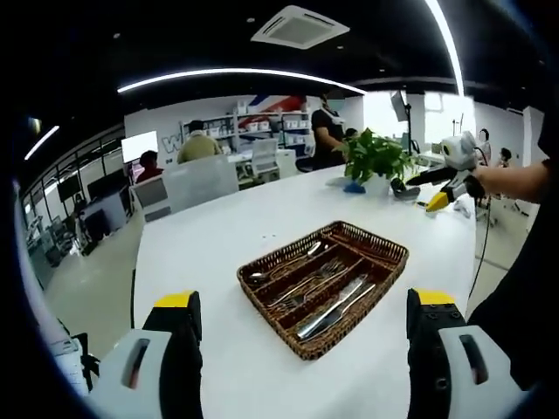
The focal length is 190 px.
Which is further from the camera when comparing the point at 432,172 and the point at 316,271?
the point at 316,271

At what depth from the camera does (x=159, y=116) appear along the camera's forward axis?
3576mm

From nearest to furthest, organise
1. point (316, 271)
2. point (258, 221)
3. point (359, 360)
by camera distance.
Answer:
1. point (359, 360)
2. point (316, 271)
3. point (258, 221)

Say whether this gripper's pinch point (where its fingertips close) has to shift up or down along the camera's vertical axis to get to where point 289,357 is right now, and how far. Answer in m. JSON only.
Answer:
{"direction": "down", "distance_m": 0.188}

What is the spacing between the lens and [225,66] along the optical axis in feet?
9.37

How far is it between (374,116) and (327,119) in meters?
4.53

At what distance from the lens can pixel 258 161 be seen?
2731 millimetres

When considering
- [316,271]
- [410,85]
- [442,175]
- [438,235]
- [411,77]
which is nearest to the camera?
[442,175]

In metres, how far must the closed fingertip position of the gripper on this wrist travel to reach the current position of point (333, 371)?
0.22

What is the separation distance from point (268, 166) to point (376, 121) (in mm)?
4089

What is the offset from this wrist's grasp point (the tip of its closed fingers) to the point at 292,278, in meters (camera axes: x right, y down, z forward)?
(-0.007, 0.093, 0.273)

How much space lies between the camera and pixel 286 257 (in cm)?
47.5

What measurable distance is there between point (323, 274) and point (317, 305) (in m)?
0.10

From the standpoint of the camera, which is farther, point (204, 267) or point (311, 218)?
point (311, 218)

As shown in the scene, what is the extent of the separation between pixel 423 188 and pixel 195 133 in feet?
7.99

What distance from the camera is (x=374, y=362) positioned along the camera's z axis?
8.32 inches

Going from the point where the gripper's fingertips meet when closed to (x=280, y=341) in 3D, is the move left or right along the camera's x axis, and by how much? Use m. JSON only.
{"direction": "left", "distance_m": 0.025}

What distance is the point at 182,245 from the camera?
577 millimetres

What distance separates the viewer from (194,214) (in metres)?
0.84

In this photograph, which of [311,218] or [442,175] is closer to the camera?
[442,175]

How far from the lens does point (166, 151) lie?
406.2 centimetres

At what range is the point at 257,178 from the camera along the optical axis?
3.09 metres

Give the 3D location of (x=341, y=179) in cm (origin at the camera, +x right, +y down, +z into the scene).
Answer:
(26.8, -21.1, 105.5)

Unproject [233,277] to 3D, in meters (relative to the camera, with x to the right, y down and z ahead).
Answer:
(-0.161, 0.159, 0.436)

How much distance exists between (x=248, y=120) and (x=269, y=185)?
4711 mm

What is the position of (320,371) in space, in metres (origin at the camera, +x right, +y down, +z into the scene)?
(0.039, 0.249, 0.213)

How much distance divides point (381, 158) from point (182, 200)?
1090mm
